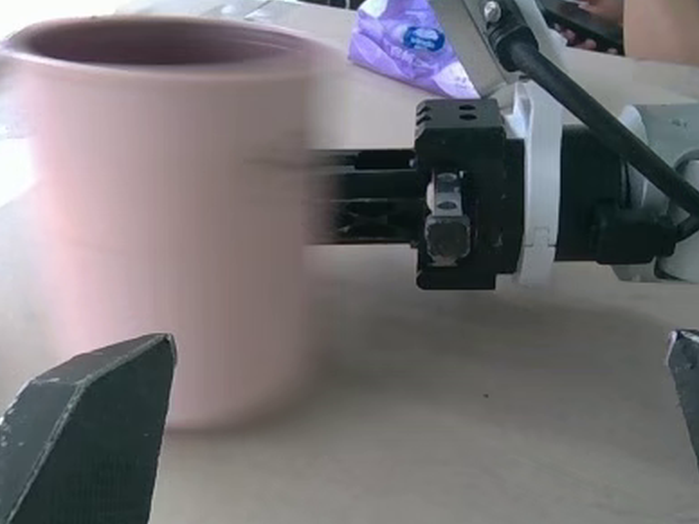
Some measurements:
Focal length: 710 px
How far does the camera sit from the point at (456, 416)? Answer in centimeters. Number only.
21.7
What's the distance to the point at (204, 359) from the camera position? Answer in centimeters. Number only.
19.9
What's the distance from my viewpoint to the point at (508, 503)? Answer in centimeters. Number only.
19.2
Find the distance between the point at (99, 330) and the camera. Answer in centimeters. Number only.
19.7
